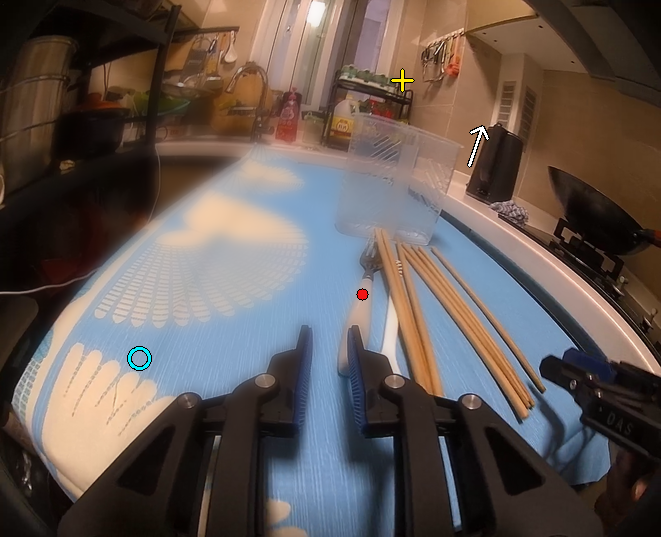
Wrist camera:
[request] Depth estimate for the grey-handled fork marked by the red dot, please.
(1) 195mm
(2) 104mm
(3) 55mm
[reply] (1)
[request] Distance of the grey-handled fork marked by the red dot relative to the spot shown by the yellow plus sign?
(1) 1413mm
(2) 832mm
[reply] (1)
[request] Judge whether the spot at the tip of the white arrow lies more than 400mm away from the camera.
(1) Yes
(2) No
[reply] (1)
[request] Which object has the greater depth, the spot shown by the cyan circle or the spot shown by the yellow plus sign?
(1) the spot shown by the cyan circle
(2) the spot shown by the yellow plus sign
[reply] (2)
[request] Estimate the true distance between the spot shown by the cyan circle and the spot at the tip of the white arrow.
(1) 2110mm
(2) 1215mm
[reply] (2)
